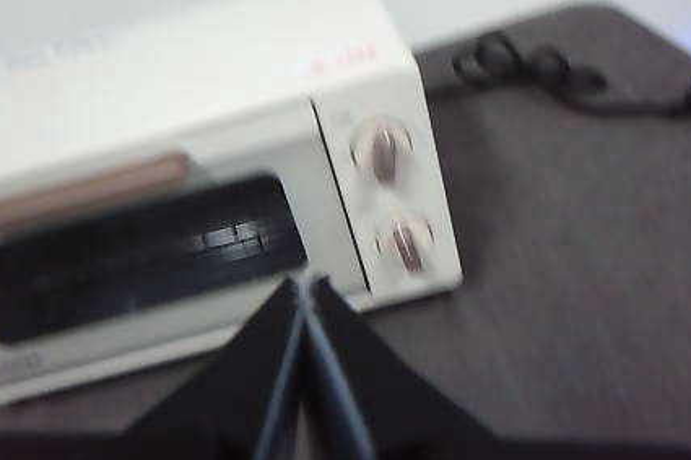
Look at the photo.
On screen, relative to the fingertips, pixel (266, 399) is lower.
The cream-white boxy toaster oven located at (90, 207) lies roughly 0.315 m from the fingertips.
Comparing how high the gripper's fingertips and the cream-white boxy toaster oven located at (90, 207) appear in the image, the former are lower.
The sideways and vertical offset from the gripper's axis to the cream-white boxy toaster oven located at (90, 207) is 0.126 m left and 0.110 m down.
